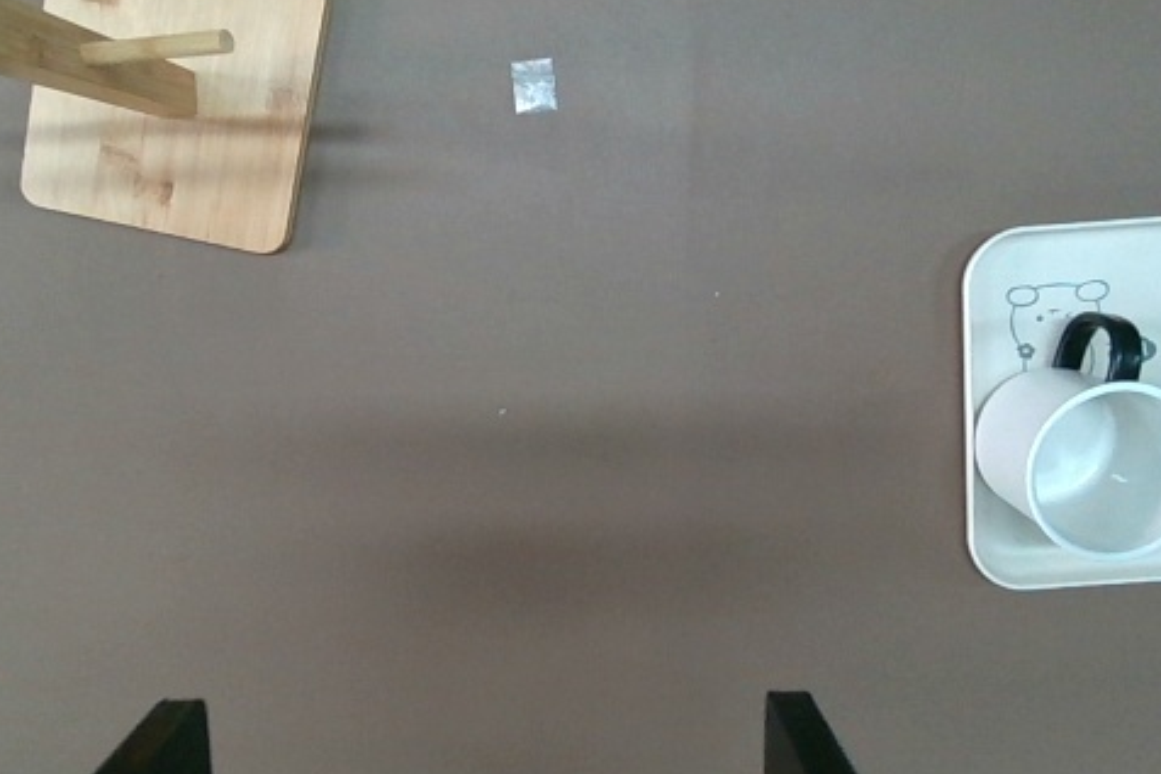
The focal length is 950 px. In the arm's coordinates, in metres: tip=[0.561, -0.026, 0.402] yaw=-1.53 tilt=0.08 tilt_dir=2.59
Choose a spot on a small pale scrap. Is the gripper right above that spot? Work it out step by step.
Small pale scrap: pixel (536, 71)
Where the gripper would land: (564, 364)
Error right in the image: about -0.012 m
Error up in the image: about 0.169 m
Image right, in the arm's axes = (cos(yaw), sin(yaw)) = (cos(-1.53), sin(-1.53)) = (0.041, -0.999)
Image up, in the arm's axes = (-sin(yaw), cos(yaw)) = (0.999, 0.041)
Move = error right * image right + error up * image up = -0.012 * (0.041, -0.999) + 0.169 * (0.999, 0.041) = (0.168, 0.019) m
New position = tip + move = (0.561, -0.026) + (0.168, 0.019) = (0.729, -0.007) m
Length of the move = sqrt(0.168^2 + 0.019^2) = 0.169 m
Lined up (within 0.02 m)? 0.169 >= 0.02, so no
